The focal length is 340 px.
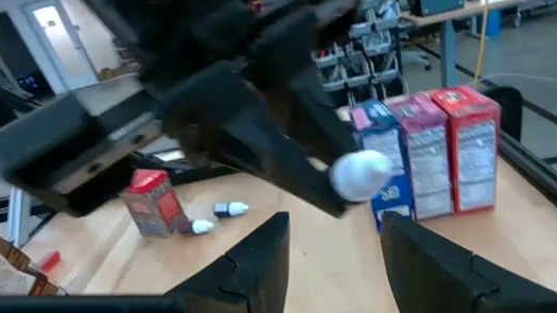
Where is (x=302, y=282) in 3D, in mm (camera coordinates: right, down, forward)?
(25, 125, 335)

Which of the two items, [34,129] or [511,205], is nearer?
[34,129]

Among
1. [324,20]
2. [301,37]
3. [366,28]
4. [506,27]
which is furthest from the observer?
[506,27]

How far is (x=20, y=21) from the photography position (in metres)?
4.379

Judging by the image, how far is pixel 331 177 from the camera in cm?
13.8

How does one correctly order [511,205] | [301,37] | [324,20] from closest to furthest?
[301,37], [324,20], [511,205]

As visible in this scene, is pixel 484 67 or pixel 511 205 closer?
pixel 511 205

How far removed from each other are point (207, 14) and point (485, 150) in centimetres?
29.5

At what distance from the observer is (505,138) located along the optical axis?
1.404ft

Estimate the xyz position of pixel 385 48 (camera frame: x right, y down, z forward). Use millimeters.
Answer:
(638, -641, 2011)

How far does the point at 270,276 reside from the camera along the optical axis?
0.073 meters

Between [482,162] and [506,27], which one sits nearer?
[482,162]

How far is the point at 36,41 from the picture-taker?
448.3cm

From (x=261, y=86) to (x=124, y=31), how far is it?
62 mm

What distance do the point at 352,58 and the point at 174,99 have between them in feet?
6.919

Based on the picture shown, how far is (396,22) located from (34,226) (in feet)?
6.257

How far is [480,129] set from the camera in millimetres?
309

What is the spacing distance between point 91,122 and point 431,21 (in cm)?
208.6

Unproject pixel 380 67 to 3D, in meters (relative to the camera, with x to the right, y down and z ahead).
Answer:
(0.630, -0.548, 2.091)

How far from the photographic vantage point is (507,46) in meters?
3.433

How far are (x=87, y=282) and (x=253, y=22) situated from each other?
16.51 inches

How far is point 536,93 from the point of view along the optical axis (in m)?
2.383

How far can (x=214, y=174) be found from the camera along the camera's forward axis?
60.1 centimetres
